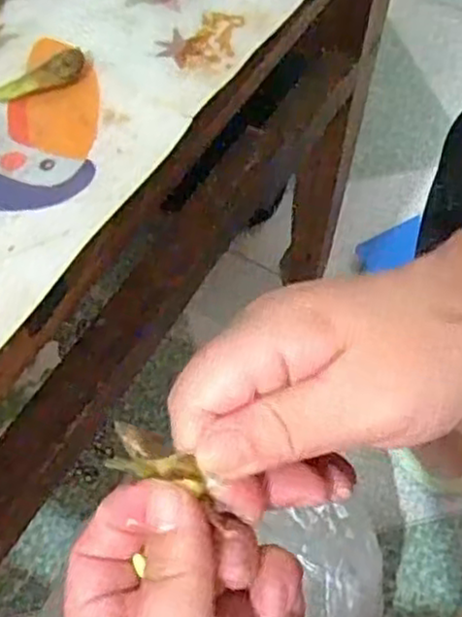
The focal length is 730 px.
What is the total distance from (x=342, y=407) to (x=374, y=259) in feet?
2.183

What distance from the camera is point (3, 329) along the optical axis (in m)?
0.214

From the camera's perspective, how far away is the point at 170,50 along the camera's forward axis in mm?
283

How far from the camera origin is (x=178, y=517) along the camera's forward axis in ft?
0.658

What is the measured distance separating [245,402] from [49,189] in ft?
0.324

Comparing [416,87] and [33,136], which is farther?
[416,87]

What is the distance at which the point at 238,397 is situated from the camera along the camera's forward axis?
8.34 inches

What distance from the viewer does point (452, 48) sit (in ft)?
3.561

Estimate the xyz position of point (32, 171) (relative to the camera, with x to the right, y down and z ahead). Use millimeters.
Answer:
(-69, -47, 247)

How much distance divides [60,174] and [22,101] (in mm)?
38

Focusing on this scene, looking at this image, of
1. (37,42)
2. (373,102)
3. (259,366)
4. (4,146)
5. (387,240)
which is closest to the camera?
(259,366)

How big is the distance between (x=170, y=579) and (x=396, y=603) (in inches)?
21.43

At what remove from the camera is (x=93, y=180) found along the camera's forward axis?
0.794 feet

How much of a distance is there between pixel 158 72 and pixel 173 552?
175mm

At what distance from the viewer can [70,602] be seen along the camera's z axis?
214 mm

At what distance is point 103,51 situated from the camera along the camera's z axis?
0.281m

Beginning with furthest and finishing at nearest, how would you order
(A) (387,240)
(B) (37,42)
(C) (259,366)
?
(A) (387,240) > (B) (37,42) > (C) (259,366)

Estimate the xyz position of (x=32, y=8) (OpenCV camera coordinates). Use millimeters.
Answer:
(-84, -126, 297)

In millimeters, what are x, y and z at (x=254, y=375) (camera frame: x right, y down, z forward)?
(7, 19, 211)

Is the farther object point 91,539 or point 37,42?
point 37,42

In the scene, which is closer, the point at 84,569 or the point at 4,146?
the point at 84,569

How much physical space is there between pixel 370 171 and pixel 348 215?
0.244 feet

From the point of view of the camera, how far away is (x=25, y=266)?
223 millimetres
